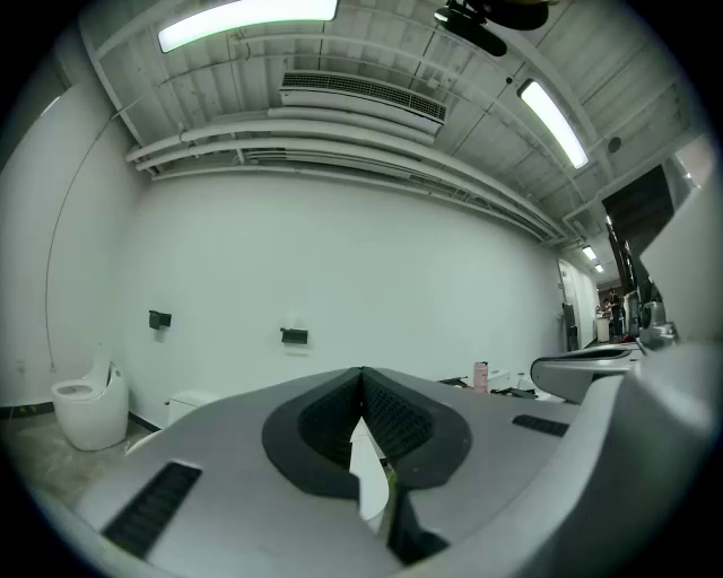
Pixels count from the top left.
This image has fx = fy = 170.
Along the viewing direction, how far away is pixel (347, 242) (cm)? Number only.
137
How far does the plain white wall @ (339, 260) sit from pixel (506, 230) (cm)? Number only.
253
